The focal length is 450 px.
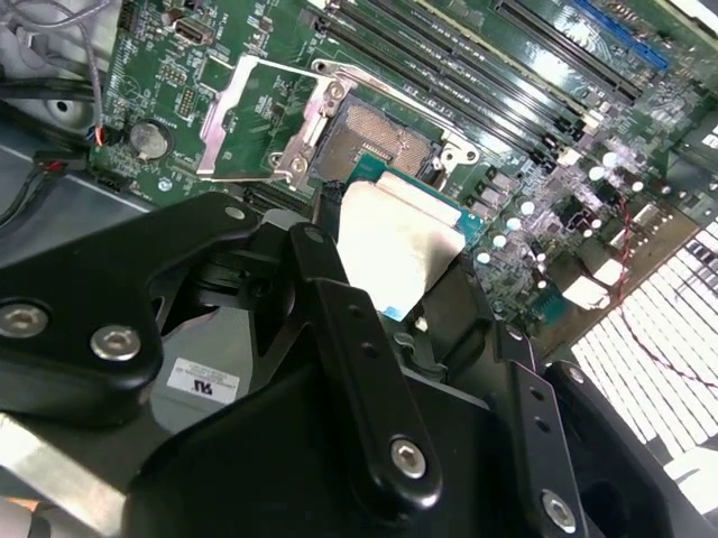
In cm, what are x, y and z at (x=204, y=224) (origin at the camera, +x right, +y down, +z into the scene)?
(-3.3, -0.9, 9.7)

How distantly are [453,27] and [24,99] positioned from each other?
0.241 metres

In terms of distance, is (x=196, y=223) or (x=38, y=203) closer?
(x=196, y=223)

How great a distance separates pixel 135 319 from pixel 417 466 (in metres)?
0.047

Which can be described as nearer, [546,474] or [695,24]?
[546,474]

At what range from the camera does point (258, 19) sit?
21.4cm

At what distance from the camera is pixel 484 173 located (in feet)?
0.835

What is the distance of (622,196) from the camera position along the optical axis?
246mm

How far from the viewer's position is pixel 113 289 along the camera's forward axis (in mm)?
71

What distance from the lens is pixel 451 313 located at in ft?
0.471

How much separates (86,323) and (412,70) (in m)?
0.203

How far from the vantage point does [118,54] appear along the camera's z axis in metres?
0.223

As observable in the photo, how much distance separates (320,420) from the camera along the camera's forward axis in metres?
0.071

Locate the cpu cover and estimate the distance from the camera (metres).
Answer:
(252,111), 0.238 metres

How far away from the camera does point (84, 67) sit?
0.794 feet

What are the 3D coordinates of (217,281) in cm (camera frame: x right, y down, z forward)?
(-3.3, 0.4, 10.5)

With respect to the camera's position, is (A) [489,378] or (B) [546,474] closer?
(B) [546,474]

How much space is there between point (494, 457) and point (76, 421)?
0.069 metres
